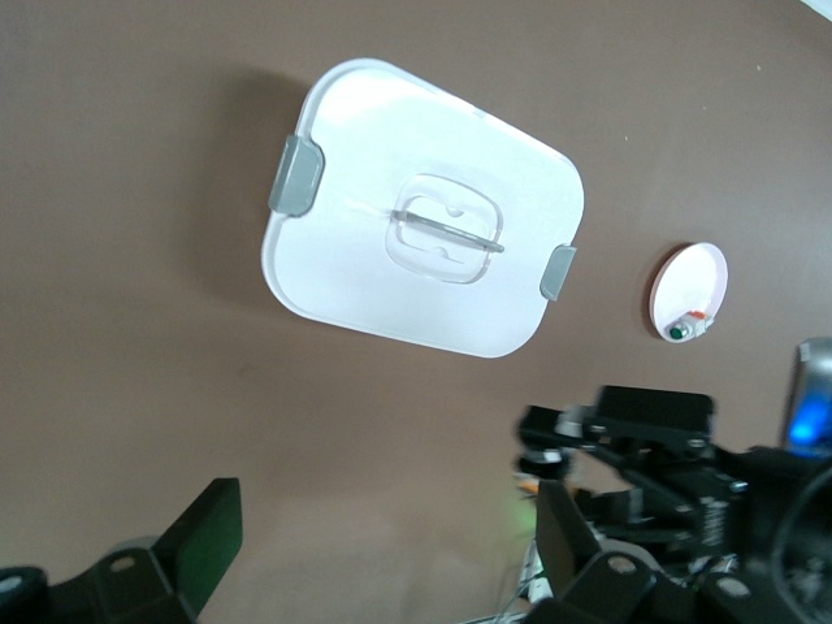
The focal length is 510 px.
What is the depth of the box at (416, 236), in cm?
48.7
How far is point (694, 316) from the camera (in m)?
0.931
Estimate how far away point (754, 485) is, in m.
0.280
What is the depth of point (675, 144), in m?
0.802
